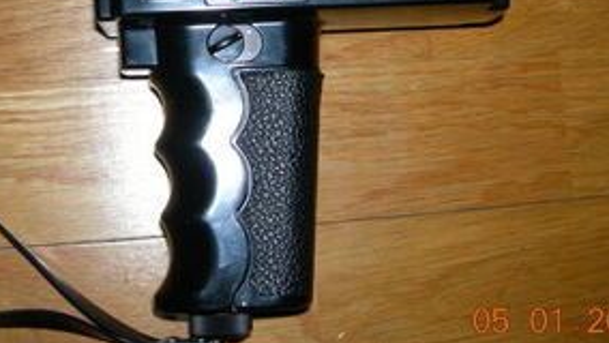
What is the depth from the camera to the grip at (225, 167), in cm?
40.6
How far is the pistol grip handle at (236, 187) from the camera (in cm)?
40.6
